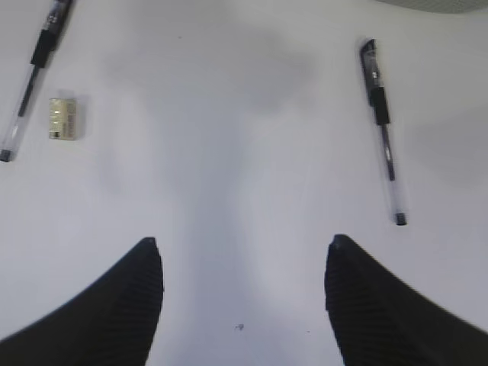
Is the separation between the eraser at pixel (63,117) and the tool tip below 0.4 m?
yes
